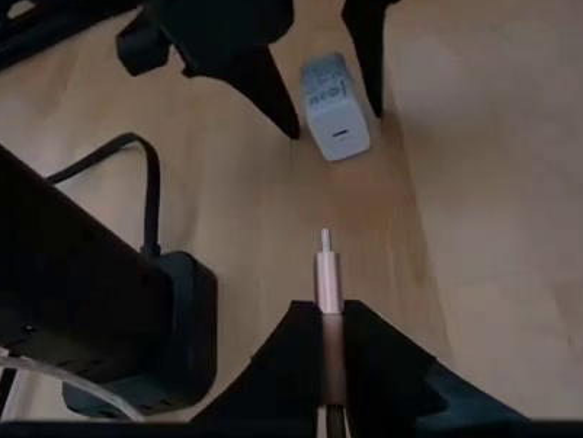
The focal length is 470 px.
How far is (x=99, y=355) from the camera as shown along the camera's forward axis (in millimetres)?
197

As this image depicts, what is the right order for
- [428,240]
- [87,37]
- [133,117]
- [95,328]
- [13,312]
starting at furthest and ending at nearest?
[87,37], [133,117], [428,240], [95,328], [13,312]

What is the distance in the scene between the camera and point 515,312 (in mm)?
193

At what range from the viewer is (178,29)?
0.589 feet

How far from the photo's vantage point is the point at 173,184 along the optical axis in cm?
32.2

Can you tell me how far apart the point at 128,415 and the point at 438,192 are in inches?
7.19

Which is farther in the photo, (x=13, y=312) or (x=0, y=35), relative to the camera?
(x=0, y=35)

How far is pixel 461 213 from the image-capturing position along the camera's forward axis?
227 mm

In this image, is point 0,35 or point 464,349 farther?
point 0,35

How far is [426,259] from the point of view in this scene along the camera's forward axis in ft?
0.722

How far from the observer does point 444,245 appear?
221 mm

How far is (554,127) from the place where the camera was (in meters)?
0.232

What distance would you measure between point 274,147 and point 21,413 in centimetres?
22.0

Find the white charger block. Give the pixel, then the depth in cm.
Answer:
(335,108), 24.7 cm

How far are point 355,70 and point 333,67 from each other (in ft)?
0.186

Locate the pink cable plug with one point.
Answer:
(323, 271)

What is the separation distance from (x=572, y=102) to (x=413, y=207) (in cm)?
9.2

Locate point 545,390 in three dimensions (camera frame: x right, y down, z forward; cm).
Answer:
(9.4, 6.4, 17.3)

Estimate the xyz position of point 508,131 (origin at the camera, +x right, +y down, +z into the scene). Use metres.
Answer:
(0.109, -0.044, 0.241)
